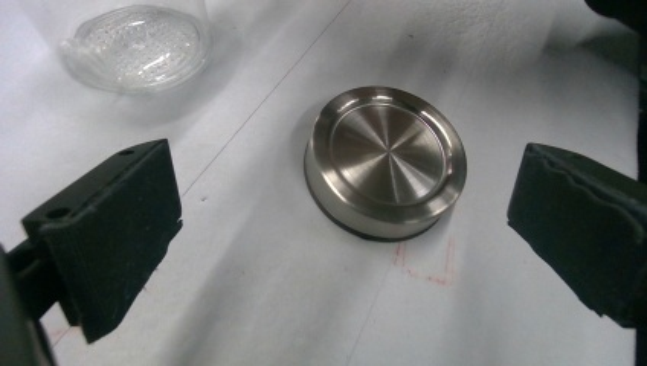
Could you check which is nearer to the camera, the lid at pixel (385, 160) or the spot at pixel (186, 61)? The lid at pixel (385, 160)
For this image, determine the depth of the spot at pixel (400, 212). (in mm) About 135 mm
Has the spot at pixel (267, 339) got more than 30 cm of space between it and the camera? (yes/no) No
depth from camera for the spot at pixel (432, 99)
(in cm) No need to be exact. About 19 cm
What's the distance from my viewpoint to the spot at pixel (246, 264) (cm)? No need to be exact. About 13 cm
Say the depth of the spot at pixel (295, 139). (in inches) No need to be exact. About 6 in
